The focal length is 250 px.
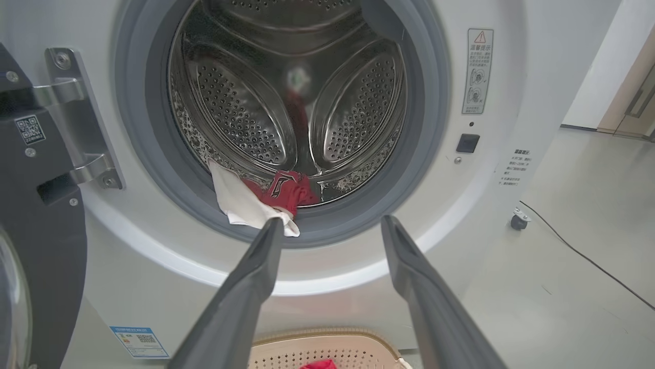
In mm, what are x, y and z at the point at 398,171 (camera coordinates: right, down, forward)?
(82, -6, 290)

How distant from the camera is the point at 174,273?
0.990ft

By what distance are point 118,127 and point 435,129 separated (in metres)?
0.310

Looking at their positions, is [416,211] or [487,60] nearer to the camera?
[487,60]

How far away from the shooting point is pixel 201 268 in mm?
317

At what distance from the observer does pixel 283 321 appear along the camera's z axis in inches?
12.99

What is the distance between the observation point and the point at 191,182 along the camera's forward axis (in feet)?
0.935

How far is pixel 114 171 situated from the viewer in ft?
0.824

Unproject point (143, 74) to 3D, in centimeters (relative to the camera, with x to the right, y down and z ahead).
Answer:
(-16.1, -9.0, 21.2)

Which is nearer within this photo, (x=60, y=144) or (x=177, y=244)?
(x=60, y=144)

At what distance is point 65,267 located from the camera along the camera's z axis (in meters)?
0.215

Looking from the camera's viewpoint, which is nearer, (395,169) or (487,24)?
(487,24)

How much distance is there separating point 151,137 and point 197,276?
17.7 centimetres

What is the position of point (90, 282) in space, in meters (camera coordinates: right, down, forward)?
(-0.298, 0.131, 0.301)

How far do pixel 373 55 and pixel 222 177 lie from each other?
1.183 ft

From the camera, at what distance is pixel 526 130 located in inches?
9.73

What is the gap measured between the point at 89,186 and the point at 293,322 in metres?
0.288

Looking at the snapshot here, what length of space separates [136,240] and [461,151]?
15.02 inches

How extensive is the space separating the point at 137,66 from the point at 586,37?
388mm

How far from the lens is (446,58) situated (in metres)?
0.220

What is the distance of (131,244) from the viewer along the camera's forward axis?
27.9 cm
